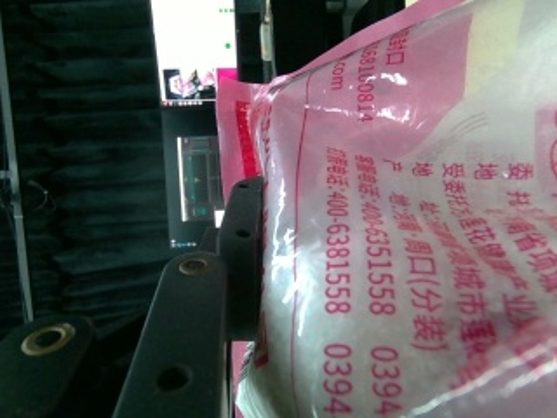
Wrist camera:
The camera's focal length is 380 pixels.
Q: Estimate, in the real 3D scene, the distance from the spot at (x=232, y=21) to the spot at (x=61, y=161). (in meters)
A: 1.462m
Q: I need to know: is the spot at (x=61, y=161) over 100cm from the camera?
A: yes
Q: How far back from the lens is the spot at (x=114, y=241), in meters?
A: 2.548m
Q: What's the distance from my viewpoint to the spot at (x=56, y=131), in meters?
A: 2.539m
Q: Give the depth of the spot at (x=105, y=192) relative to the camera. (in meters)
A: 2.546m
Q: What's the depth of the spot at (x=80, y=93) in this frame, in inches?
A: 99.8in
